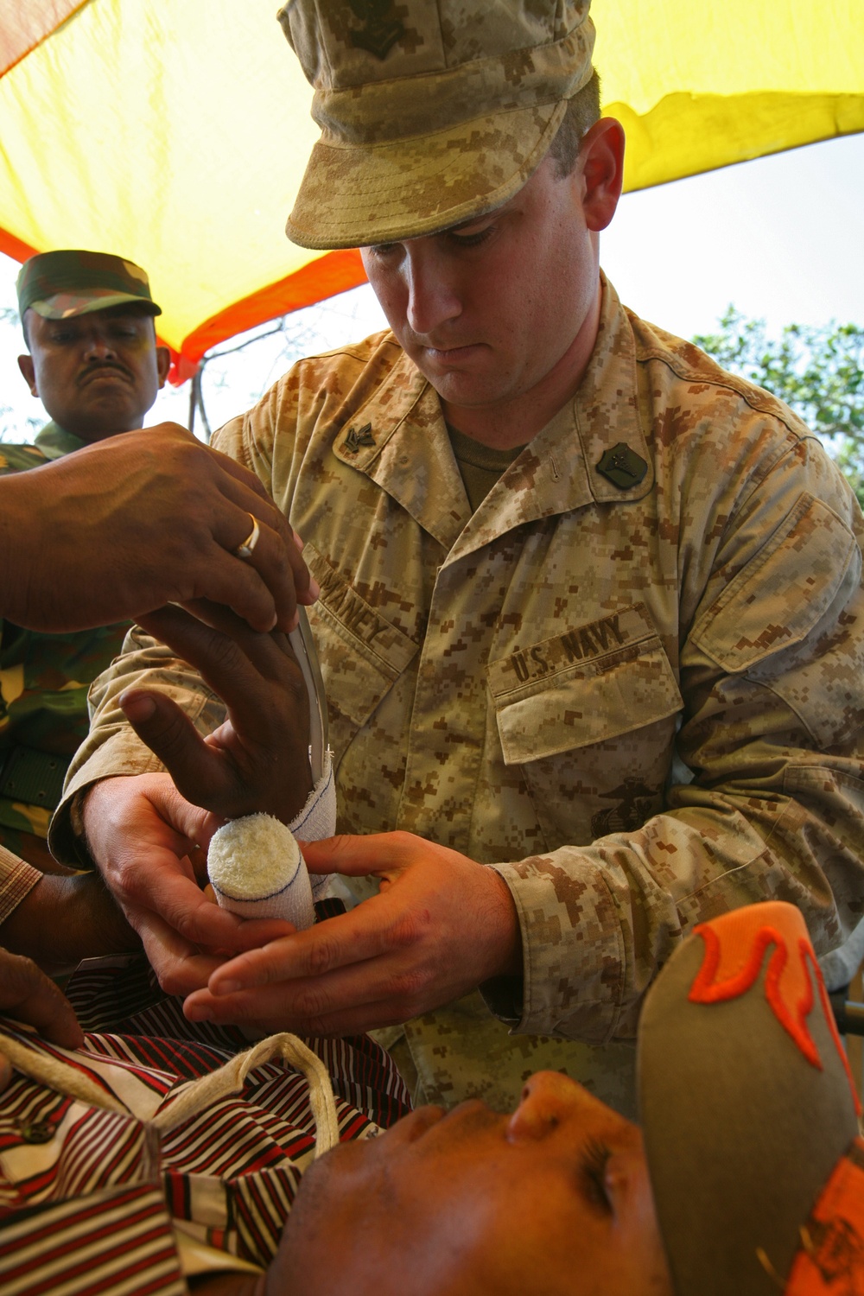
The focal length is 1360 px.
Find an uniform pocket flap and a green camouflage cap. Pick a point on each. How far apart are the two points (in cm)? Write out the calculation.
Uniform pocket flap: at (583, 686), depth: about 111.0 cm
Green camouflage cap: at (80, 284), depth: about 181.3 cm
Gap across the image: about 78.2 cm
Depth gap = 181.3 - 111.0 = 70.3 cm
Straight-line distance = sqrt(gap across the image^2 + depth gap^2) = sqrt(78.2^2 + 70.3^2) = 105.2 cm
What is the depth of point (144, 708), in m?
0.850
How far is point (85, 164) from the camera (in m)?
1.796
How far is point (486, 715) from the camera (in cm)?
114.3
